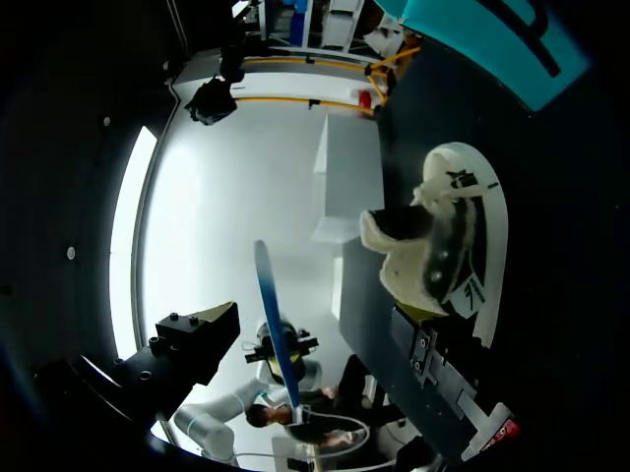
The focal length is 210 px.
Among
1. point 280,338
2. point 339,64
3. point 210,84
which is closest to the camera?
point 280,338

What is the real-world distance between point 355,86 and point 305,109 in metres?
0.616

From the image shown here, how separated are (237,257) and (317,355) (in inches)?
42.83

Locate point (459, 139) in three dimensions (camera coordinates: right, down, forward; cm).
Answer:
(19.1, -12.4, 20.6)

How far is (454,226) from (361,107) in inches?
60.40

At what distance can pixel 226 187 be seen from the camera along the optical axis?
1.708 m

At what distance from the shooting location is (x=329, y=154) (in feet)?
1.520

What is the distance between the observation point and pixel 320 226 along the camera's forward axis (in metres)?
0.535

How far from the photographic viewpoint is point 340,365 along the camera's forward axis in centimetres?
158.3

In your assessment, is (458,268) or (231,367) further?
(231,367)

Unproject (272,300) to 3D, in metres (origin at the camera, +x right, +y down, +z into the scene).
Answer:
(-0.045, 0.071, 0.206)

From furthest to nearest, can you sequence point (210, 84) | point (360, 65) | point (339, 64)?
point (360, 65)
point (339, 64)
point (210, 84)

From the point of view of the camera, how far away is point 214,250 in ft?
5.319

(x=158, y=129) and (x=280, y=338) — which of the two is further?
(x=158, y=129)

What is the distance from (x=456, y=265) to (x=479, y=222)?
0.047 metres

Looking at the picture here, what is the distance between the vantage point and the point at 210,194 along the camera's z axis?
1.684 metres

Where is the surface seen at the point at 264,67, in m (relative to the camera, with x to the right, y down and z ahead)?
(-0.524, -1.709, 1.599)

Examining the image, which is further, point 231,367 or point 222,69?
point 231,367

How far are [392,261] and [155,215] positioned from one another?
2.170 metres

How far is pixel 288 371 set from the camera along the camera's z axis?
0.208 m

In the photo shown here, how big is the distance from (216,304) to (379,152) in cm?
167.9

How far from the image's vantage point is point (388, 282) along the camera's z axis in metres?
0.211

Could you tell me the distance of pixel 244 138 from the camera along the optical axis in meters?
1.801
